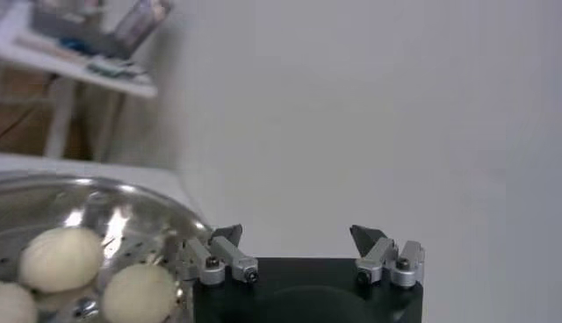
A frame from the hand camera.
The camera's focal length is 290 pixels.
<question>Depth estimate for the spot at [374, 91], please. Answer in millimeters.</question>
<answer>451</answer>
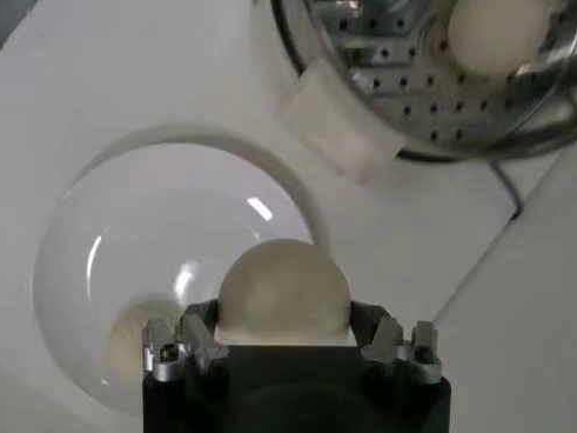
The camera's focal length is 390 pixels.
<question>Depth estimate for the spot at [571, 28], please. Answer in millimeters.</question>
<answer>348</answer>
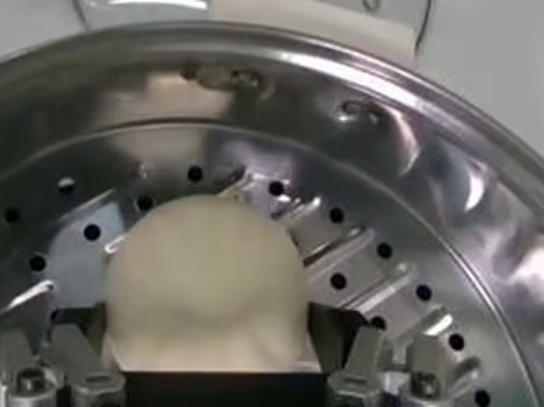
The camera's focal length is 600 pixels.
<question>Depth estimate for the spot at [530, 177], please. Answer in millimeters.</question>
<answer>204</answer>
